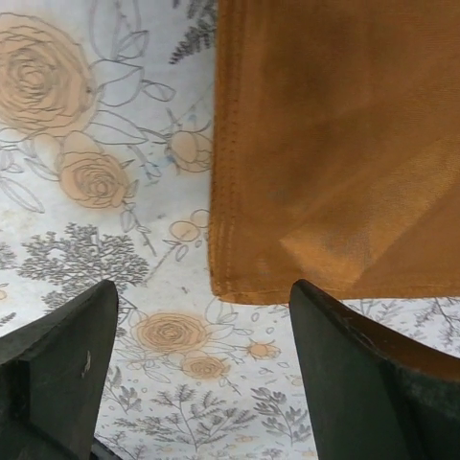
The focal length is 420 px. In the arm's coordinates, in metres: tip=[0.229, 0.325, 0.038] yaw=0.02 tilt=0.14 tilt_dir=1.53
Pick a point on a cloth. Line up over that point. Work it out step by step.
Cloth: at (411, 162)
Going straight down, the gripper lands at: (202, 228)
Offset right in the picture ≈ 0.077 m
Offset up in the picture ≈ 0.031 m
Picture right, in the arm's axes = (cos(yaw), sin(yaw)) = (cos(0.02), sin(0.02)) = (1.000, 0.020)
Picture up, in the arm's axes = (-sin(yaw), cos(yaw)) = (-0.020, 1.000)
Move = offset right × picture right + offset up × picture up = 0.077 × (1.000, 0.020) + 0.031 × (-0.020, 1.000) = (0.076, 0.033) m
Goal = tip + move = (0.229, 0.325) + (0.076, 0.033) = (0.305, 0.358) m
Length of the move = √(0.076² + 0.033²) = 0.083 m
Lined up already (within 0.02 m)? 0.083 ≥ 0.02, so no
